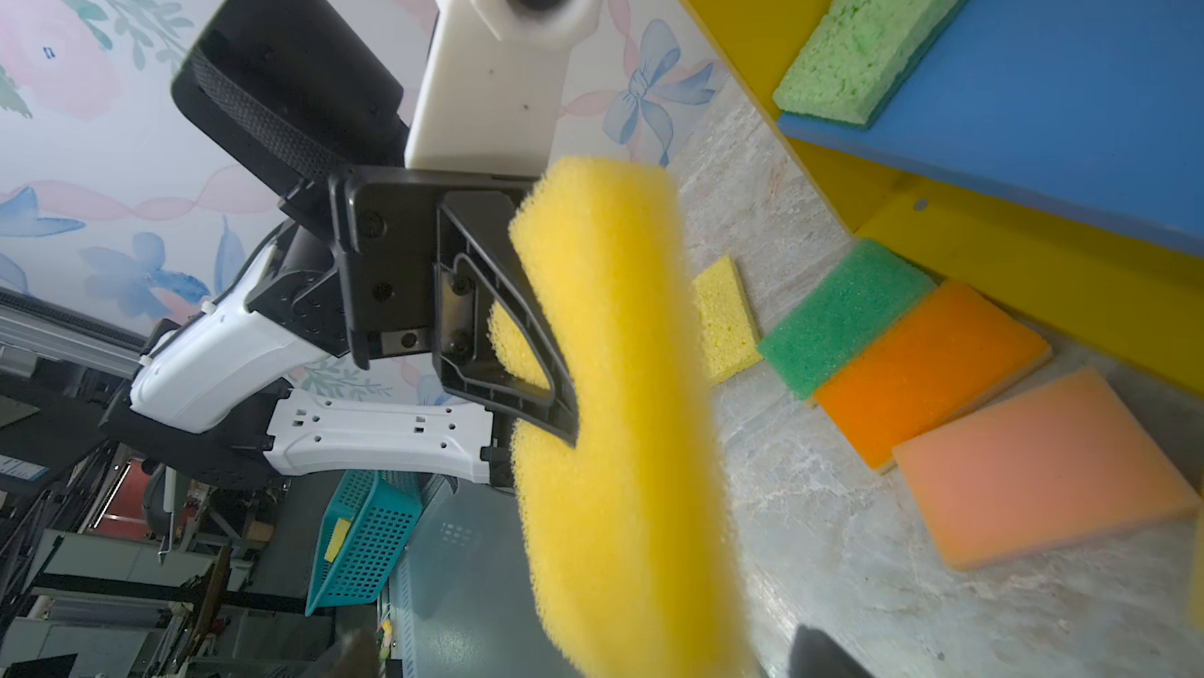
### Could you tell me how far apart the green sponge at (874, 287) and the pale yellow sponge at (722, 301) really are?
Around 14.1 cm, point to point.

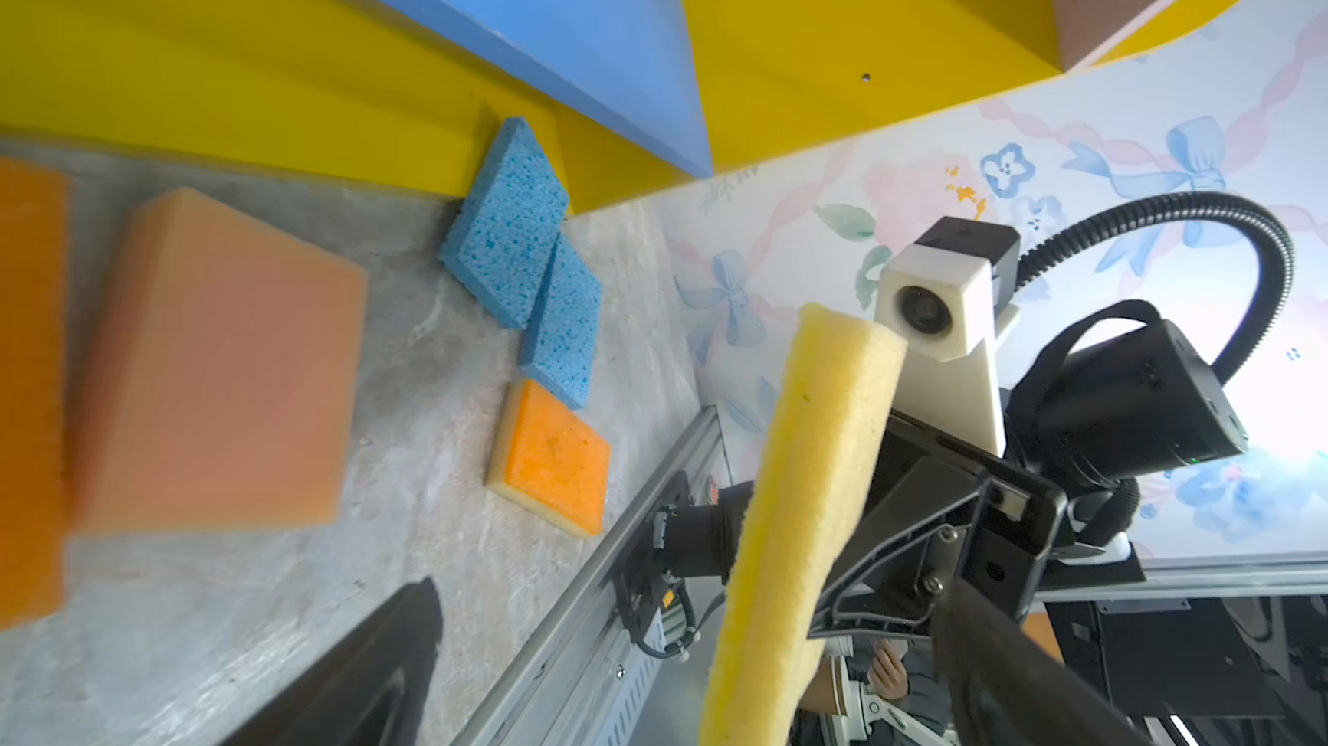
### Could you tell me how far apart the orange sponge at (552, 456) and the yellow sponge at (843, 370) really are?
Around 27.7 cm, point to point.

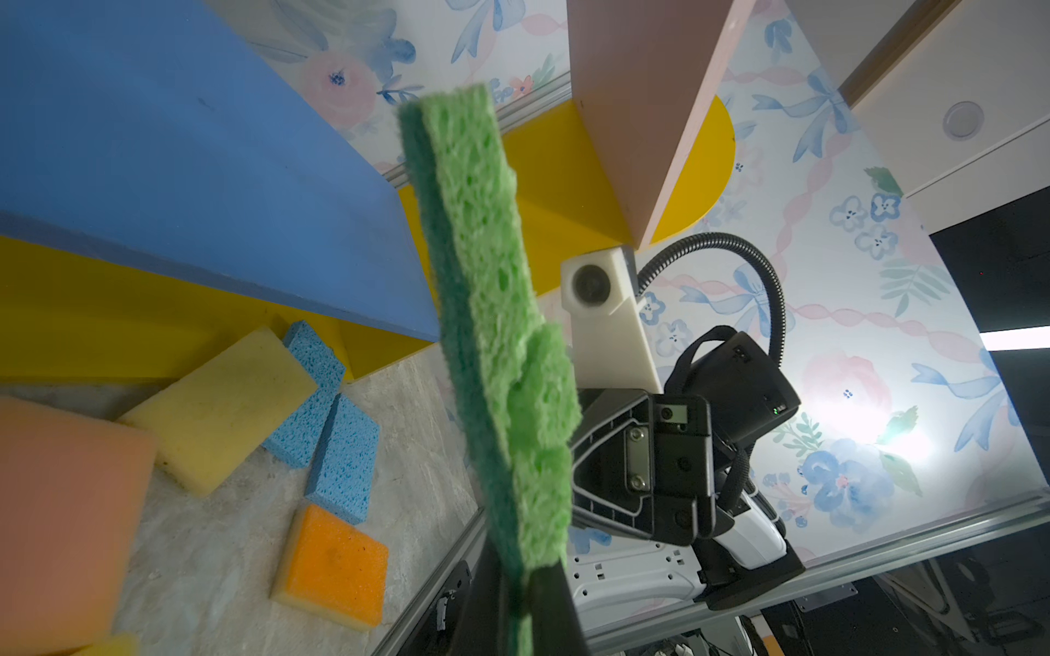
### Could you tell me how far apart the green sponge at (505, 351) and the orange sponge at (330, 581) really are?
Around 35.6 cm, point to point.

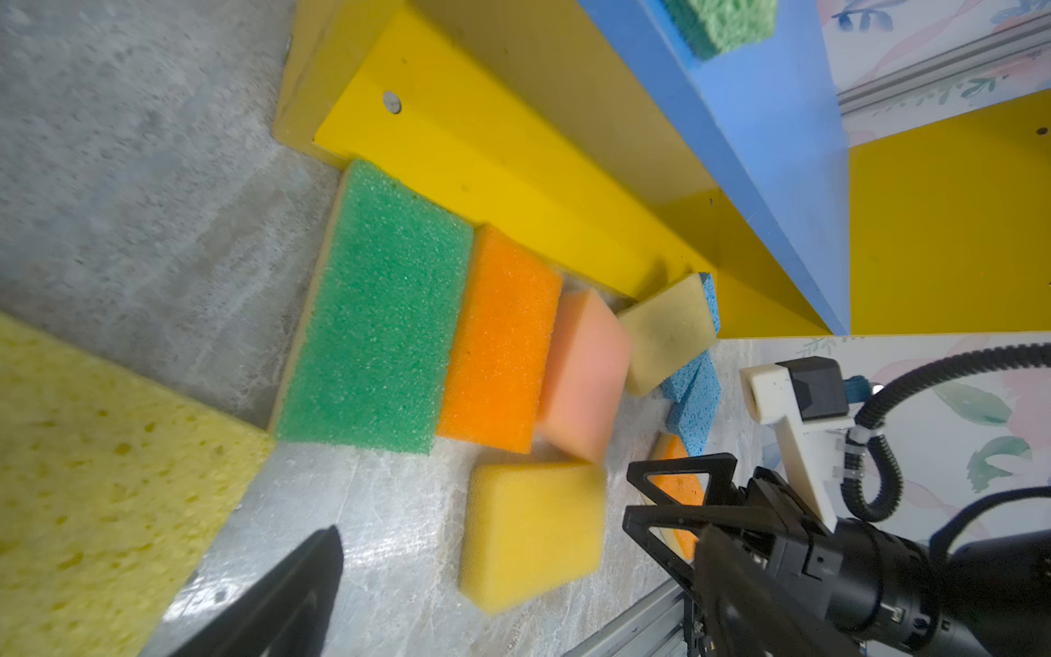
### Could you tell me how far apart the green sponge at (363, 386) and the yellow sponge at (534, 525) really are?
Around 13.5 cm, point to point.

